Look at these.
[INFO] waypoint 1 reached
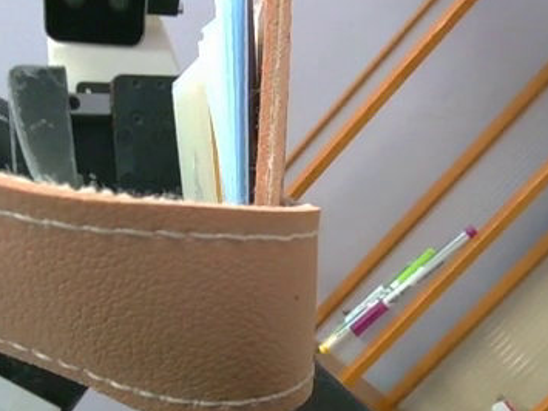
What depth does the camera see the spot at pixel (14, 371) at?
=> 32.1 cm.
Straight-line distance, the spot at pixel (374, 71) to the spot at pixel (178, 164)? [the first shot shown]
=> 38.4 cm.
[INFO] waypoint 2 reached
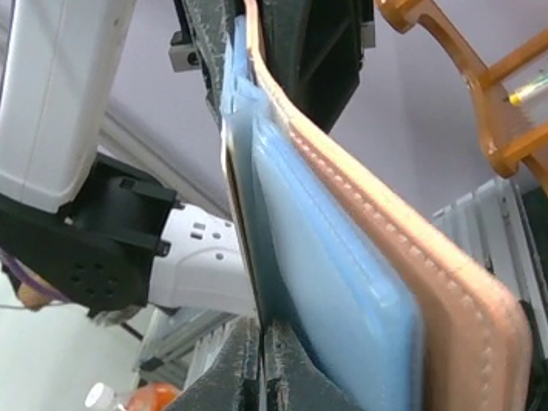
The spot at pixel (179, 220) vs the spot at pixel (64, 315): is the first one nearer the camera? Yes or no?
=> Yes.
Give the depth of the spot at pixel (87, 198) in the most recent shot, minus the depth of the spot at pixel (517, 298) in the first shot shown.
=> -22.4 cm.
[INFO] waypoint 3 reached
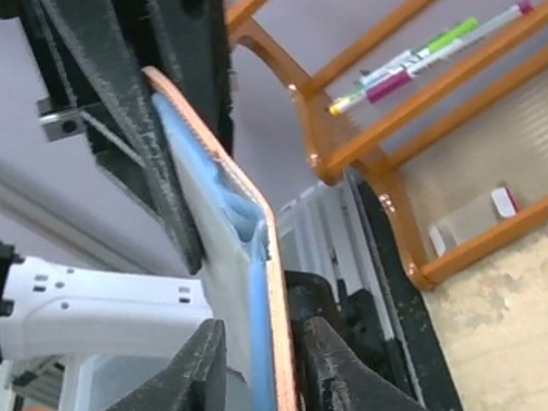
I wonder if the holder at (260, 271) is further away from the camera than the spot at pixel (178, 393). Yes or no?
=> Yes.
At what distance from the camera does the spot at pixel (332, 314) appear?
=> 50.3 cm.
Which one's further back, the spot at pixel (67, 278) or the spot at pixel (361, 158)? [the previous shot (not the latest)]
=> The spot at pixel (361, 158).
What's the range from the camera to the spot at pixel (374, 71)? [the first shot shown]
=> 58.7 cm.
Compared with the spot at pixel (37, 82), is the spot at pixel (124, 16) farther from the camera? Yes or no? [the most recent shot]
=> No.
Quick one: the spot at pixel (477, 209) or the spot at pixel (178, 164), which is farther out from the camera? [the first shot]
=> The spot at pixel (477, 209).
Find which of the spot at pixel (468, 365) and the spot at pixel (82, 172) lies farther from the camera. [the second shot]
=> The spot at pixel (82, 172).
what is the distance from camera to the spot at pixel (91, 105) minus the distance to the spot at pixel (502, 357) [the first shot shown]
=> -34.8 cm.
